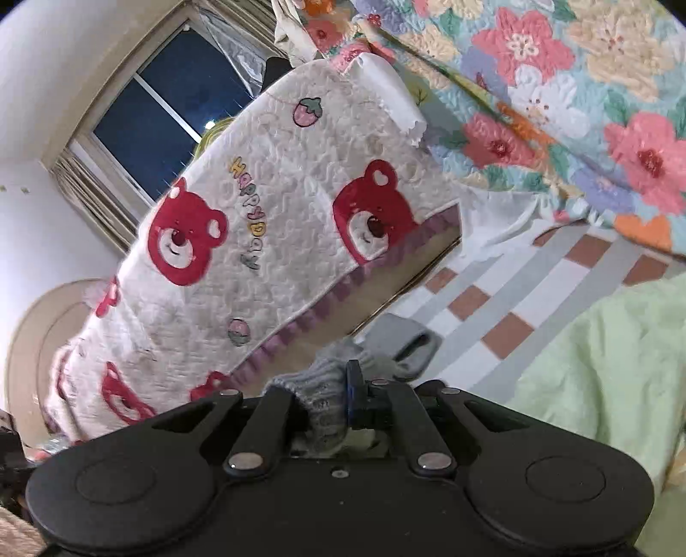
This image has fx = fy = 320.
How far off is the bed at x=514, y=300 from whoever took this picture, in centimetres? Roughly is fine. I'd say 45 centimetres.
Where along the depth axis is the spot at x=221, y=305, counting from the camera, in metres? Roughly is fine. Approximately 0.72 metres.
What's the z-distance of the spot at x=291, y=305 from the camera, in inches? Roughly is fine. Roughly 29 inches.
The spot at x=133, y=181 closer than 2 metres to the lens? no
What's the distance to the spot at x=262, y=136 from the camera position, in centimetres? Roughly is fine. 60 centimetres.
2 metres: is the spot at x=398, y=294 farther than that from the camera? no
